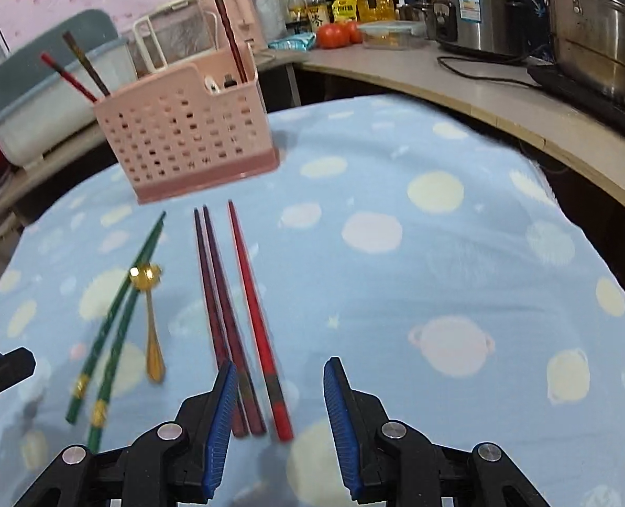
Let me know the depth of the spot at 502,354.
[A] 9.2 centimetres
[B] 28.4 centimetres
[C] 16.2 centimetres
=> C
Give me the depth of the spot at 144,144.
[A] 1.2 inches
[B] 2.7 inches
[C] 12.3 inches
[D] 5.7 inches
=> C
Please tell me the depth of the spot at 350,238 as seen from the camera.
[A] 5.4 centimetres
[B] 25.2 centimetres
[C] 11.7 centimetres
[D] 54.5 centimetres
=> B
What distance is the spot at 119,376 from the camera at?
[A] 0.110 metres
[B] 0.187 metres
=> B
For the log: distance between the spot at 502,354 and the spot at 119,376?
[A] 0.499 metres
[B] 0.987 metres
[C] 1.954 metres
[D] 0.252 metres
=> D
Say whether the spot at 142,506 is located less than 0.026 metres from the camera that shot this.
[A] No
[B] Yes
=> A
